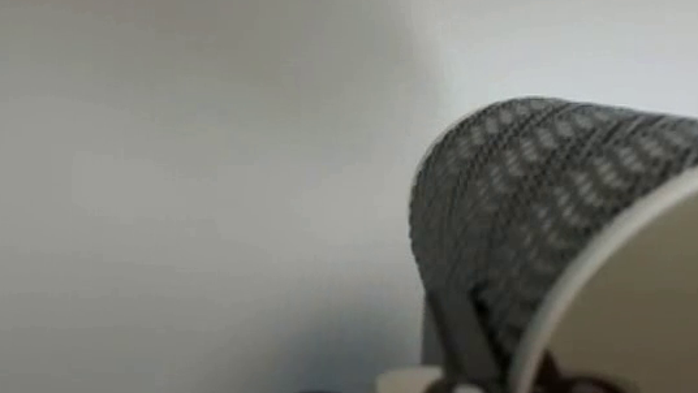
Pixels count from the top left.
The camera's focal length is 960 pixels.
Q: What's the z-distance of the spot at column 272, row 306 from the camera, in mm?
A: 349 mm
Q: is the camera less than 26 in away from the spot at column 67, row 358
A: yes
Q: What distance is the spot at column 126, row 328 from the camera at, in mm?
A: 344 mm
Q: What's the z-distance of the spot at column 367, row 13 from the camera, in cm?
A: 32.4 cm
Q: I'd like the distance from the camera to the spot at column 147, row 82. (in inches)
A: 12.6 in
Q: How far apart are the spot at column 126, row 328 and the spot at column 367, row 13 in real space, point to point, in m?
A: 0.141 m
